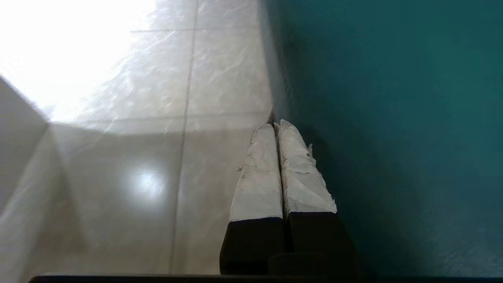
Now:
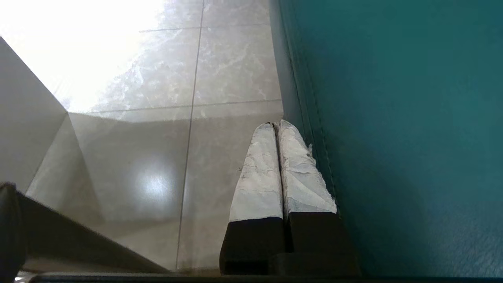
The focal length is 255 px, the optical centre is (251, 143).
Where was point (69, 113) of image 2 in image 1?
[51, 124]
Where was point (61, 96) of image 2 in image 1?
[44, 104]
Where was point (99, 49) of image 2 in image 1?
[85, 51]
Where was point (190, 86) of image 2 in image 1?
[183, 95]
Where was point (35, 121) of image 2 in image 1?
[10, 135]
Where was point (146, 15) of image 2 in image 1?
[136, 15]
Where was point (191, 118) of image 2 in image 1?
[184, 131]
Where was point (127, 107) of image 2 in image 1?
[115, 117]
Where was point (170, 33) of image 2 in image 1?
[162, 35]
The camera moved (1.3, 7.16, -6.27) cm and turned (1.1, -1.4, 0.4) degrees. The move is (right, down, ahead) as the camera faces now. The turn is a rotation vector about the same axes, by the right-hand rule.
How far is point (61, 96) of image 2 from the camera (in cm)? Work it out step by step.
In image 1: (44, 104)
Lens distortion: small
With the camera's turn undone = (44, 104) rotated by (-1.1, 1.4, -0.4) degrees = (54, 111)
Disparity in y = 111 - 96 = 15 px
Pixels from centre = 111 - 143 = -32 px
Depth = (focal length * move down - pixels from centre * move ahead) / disparity = (255 * 7.16 - (-32) * (-6.27)) / 15 = (1825.8 - 200.64) / 15 = 1625.16 / 15 = 108.3 cm
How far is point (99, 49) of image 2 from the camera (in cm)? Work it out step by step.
In image 1: (85, 51)
Lens distortion: small
With the camera's turn undone = (85, 51) rotated by (-1.1, 1.4, -0.4) degrees = (94, 59)
Disparity in y = 59 - 49 = 10 px
Pixels from centre = 59 - 143 = -84 px
Depth = (focal length * move down - pixels from centre * move ahead) / disparity = (255 * 7.16 - (-84) * (-6.27)) / 10 = (1825.8 - 526.68) / 10 = 1299.12 / 10 = 129.9 cm
